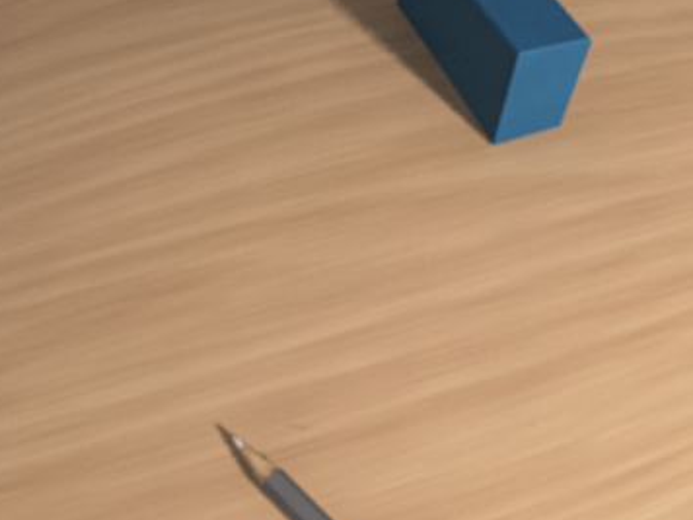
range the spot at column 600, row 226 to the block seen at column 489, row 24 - 9.5cm.
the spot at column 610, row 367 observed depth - 25.9cm.
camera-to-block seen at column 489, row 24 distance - 27.7cm.
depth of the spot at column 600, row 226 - 29.2cm.
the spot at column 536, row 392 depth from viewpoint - 25.3cm.
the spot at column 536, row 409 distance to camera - 25.0cm.
